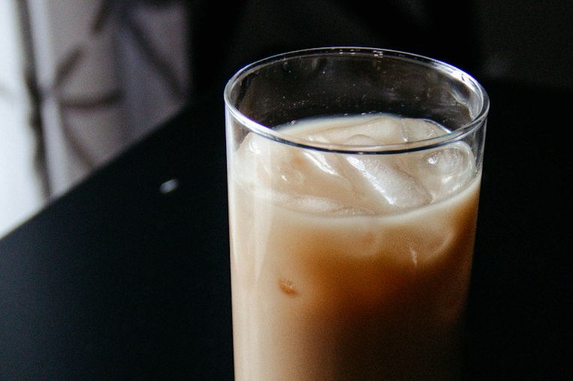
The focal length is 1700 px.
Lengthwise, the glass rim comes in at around 73mm.
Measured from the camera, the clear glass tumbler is 457mm away.
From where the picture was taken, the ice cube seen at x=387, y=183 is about 449mm away.
